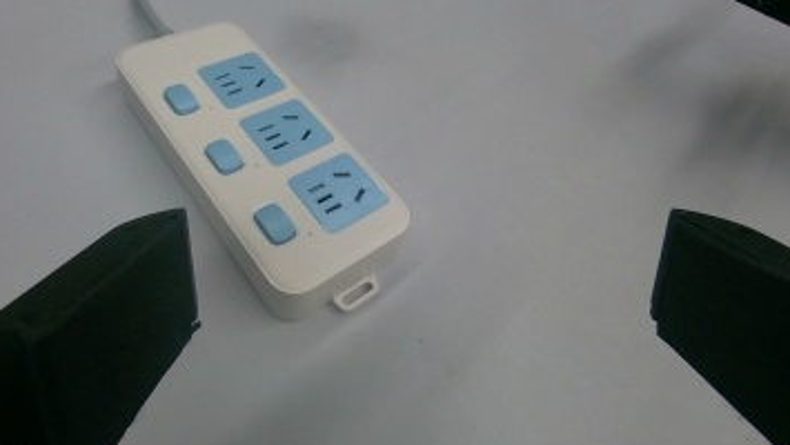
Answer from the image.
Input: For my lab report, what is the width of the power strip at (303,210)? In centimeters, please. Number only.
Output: 7.2
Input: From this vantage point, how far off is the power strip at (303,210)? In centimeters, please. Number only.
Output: 20.9
